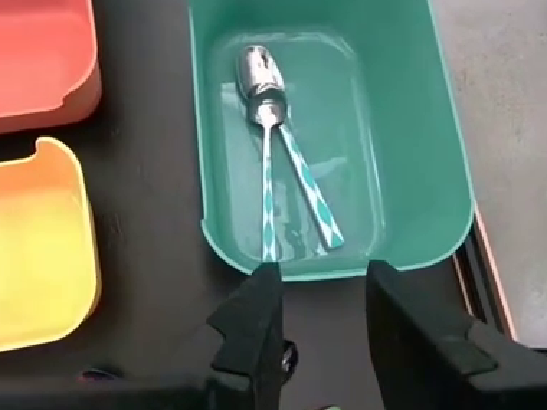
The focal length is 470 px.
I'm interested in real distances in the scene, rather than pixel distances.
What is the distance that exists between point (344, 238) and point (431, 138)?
11.5 cm

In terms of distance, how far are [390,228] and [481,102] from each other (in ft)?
4.00

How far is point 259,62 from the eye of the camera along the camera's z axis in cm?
44.5

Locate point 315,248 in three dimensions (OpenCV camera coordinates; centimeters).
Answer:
(3.8, 3.9, 41.8)

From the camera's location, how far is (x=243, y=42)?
46.7cm

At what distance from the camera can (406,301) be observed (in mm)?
82

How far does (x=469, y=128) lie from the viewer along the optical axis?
1.43 metres

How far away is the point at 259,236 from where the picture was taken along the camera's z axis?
0.41 metres

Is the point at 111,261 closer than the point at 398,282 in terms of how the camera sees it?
No

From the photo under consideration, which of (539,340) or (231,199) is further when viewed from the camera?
(539,340)

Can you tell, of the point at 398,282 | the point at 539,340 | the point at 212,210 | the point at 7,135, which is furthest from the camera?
the point at 539,340

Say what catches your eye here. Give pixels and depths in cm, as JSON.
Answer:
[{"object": "teal bin", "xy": [327, 112], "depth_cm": 45.8}]

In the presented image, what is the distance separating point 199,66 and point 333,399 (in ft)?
0.98

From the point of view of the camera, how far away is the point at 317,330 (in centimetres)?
40.3

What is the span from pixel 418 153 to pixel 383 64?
0.10 m

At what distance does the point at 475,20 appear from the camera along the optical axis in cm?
154.6

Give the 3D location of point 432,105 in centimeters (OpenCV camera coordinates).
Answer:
(12.4, -7.7, 36.7)

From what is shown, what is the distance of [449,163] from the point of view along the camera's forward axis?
1.132ft
